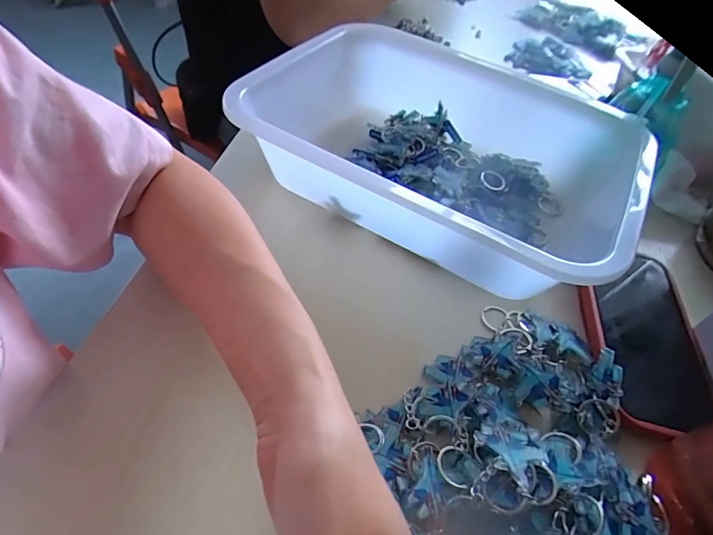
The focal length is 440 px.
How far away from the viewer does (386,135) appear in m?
0.446

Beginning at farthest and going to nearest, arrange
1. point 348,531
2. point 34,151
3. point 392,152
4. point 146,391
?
point 392,152, point 146,391, point 34,151, point 348,531

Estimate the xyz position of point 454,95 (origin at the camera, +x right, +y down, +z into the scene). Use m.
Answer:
(0.106, -0.187, 0.476)

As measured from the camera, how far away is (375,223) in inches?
14.24

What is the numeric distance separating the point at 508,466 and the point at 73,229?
0.931 ft

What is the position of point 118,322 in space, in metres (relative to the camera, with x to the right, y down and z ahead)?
(-0.159, 0.037, 0.292)

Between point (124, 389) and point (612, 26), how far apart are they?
917mm

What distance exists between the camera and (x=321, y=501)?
153mm

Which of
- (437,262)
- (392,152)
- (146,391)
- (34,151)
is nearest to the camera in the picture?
(34,151)

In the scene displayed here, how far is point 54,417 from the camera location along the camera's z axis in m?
0.260

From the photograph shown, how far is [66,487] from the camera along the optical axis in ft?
0.810

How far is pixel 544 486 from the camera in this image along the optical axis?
0.837 feet

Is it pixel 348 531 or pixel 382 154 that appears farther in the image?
pixel 382 154

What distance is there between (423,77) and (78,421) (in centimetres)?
44.2

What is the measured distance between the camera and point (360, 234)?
0.388m

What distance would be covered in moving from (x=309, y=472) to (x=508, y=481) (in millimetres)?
147

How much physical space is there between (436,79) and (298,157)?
227 mm

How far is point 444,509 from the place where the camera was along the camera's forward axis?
0.799 feet

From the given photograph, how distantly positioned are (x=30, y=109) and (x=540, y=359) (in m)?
0.336

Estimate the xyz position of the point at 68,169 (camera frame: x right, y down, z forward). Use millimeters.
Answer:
(-158, -54, 239)

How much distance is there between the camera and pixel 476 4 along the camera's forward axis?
0.792 m

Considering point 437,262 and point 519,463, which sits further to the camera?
point 437,262

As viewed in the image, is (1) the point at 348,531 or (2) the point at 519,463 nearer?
(1) the point at 348,531
